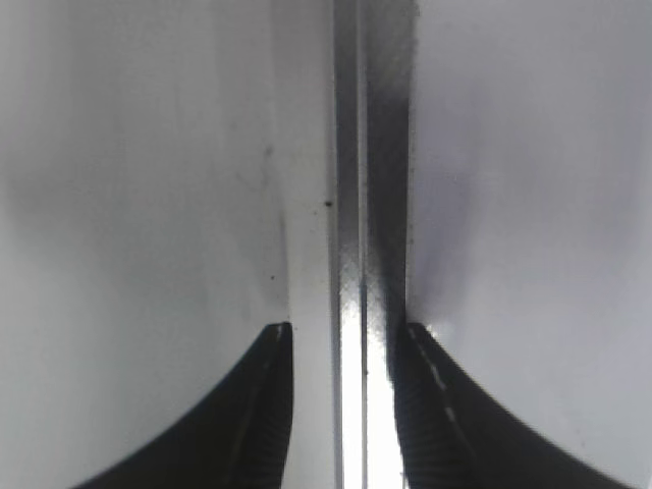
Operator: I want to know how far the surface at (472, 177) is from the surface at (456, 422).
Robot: 0.056 m.
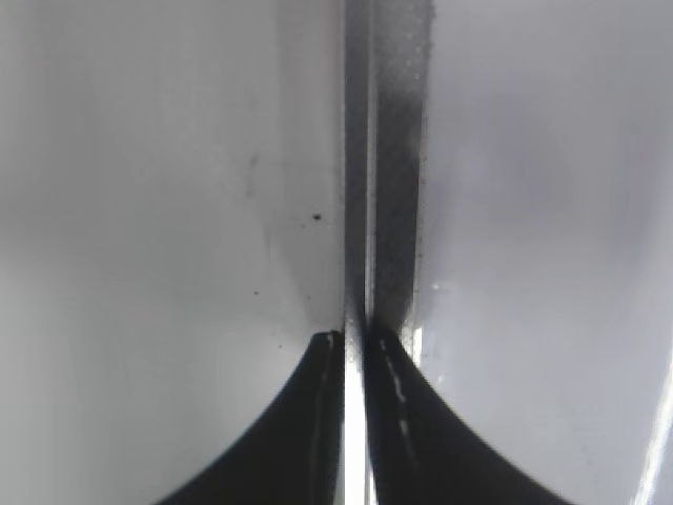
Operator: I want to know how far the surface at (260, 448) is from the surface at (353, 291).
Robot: 0.051 m.
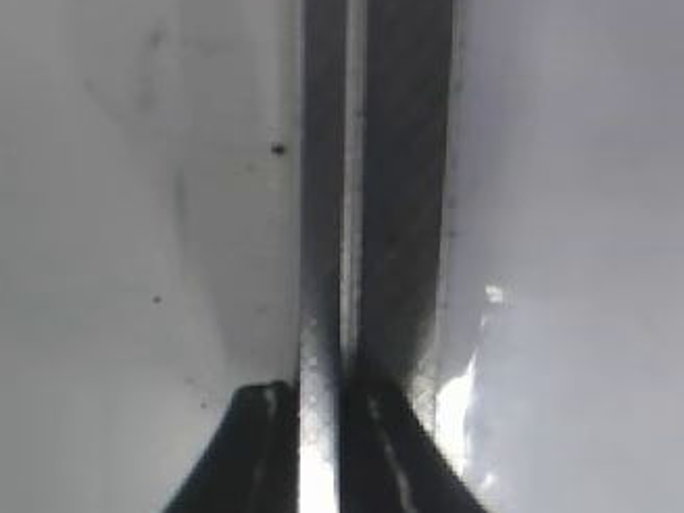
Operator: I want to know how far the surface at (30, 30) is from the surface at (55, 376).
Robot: 0.041 m.
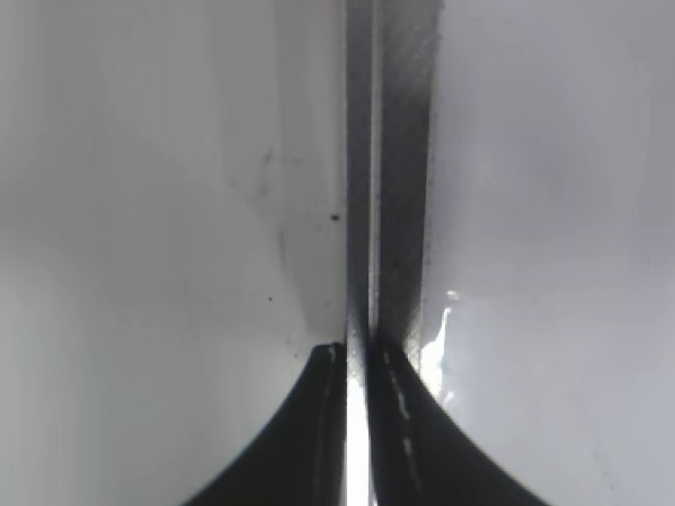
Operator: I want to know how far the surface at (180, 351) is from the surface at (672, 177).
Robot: 0.107 m.
